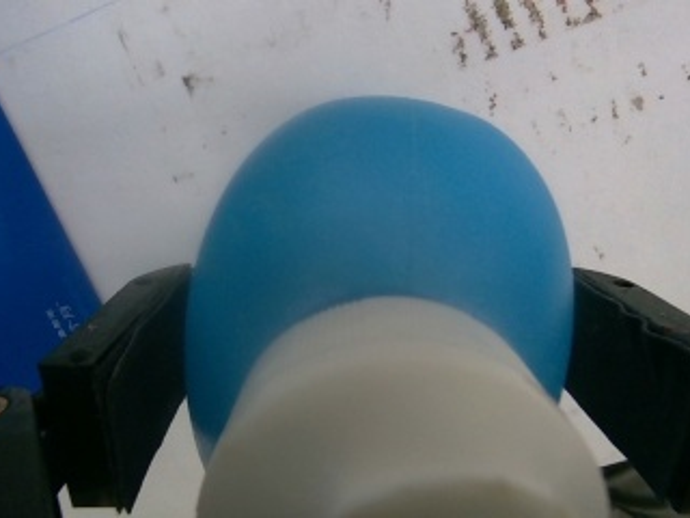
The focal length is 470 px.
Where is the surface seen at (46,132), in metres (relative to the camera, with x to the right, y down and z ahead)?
(-0.135, -0.057, 0.206)

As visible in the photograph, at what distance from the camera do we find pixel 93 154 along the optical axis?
209 millimetres

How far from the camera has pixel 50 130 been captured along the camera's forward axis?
0.206 meters

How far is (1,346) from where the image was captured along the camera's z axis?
16.7 cm

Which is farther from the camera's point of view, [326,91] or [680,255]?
[680,255]

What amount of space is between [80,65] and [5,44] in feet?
0.108

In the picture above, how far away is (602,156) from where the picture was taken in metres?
0.214

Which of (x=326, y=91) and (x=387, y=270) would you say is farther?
(x=326, y=91)

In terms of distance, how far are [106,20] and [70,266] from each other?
0.110 metres

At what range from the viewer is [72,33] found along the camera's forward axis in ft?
0.639

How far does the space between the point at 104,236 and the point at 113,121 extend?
54 mm

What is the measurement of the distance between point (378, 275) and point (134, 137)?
177 mm

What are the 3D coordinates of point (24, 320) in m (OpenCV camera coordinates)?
(-0.127, 0.024, 0.180)

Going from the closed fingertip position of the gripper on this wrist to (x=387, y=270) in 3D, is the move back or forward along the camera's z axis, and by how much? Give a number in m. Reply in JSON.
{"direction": "back", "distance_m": 0.041}

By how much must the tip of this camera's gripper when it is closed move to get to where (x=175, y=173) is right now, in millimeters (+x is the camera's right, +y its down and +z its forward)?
(-83, -47, 99)

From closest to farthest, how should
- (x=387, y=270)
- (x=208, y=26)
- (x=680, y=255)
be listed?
(x=387, y=270), (x=208, y=26), (x=680, y=255)

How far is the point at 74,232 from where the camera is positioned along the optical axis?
219mm

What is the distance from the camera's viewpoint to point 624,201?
0.220 metres

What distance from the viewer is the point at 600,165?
215 mm

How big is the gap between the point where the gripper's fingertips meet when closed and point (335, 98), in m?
0.120

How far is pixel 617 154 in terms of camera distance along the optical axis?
214 millimetres

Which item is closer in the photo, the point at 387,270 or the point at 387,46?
the point at 387,270

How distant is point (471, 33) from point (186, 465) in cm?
26.1

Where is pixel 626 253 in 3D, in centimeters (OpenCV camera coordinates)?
(13.4, -0.3, 22.7)

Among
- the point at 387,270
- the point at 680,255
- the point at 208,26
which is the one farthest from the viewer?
the point at 680,255

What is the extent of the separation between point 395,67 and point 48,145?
0.525 feet

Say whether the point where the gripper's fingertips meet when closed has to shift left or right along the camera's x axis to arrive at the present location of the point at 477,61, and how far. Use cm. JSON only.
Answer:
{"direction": "right", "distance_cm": 5.1}
